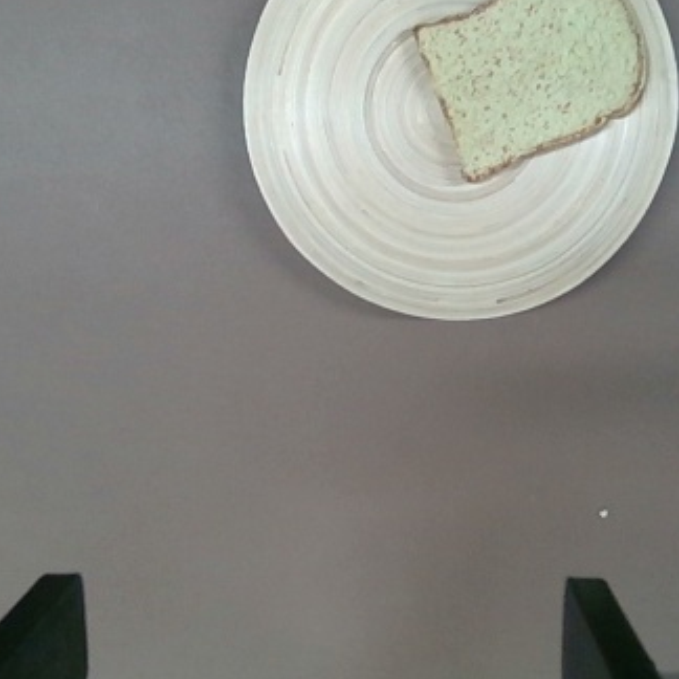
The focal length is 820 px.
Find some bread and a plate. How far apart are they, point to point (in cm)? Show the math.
Bread: at (543, 63), depth ≈ 56.3 cm
Plate: at (365, 193), depth ≈ 60.6 cm
Difference in the image plane ≈ 15.0 cm
Depth difference = 60.6 - 56.3 = 4.3 cm
Straight-line distance = sqrt(difference in the image plane^2 + depth difference^2) = sqrt(15.0^2 + 4.3^2) = 15.6 cm
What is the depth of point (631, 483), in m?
0.655
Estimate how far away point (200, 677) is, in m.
0.702
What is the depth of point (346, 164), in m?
0.603
